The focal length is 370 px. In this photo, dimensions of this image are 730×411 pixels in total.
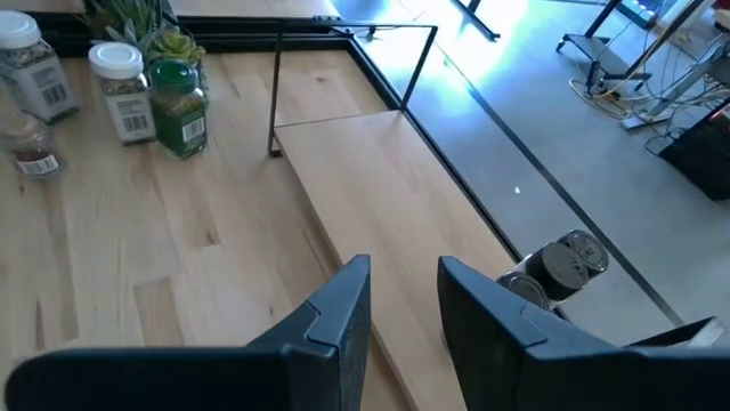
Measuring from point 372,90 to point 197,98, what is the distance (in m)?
0.32

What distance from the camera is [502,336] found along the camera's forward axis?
6.4 cm

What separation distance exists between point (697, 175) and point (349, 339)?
10.599 ft

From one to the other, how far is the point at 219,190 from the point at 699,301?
2268 mm

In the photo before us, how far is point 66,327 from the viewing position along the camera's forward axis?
1.022 feet

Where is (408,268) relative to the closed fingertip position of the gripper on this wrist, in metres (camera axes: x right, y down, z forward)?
(0.029, 0.048, 0.281)

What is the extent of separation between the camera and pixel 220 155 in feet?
1.53

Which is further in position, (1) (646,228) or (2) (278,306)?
(1) (646,228)

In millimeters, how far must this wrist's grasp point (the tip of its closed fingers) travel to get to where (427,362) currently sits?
262

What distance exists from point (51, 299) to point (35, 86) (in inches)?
9.07

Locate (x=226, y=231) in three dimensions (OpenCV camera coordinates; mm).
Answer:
(-161, 27, 407)

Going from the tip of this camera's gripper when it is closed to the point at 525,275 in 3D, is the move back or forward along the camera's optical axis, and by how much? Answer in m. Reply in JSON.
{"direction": "forward", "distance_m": 0.180}

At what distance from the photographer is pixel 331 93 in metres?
0.61

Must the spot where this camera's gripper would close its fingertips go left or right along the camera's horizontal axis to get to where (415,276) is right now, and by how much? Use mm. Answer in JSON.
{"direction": "right", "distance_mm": 35}

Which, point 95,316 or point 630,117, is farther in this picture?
point 630,117

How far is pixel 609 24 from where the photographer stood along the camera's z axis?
3418mm

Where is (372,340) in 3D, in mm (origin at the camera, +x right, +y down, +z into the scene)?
(0, 139, 380)

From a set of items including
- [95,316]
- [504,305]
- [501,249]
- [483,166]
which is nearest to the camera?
[504,305]

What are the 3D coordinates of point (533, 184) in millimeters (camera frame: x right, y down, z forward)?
(859, -117, 1956)

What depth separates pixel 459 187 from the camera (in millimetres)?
518

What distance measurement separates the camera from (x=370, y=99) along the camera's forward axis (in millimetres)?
625

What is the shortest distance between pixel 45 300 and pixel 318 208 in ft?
0.84

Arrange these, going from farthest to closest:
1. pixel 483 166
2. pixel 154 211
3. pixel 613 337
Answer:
pixel 483 166
pixel 613 337
pixel 154 211

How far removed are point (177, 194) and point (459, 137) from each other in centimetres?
179.2

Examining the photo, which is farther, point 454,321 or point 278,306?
point 278,306

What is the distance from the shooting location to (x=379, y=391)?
1.157ft

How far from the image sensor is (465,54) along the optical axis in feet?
8.65
